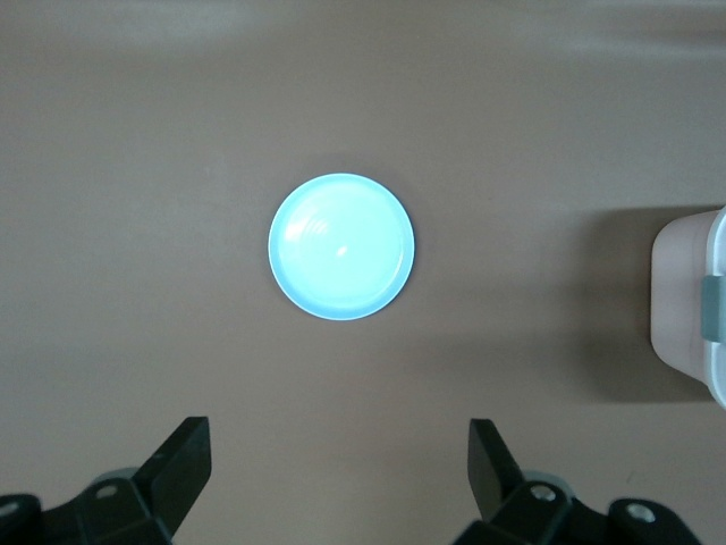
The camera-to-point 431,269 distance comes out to 58 cm.
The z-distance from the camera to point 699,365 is 47 cm.
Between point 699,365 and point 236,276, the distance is 55 cm.
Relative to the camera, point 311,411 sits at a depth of 59 cm.
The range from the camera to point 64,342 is 59 cm.
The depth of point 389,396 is 59 cm.
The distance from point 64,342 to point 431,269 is 50 cm.
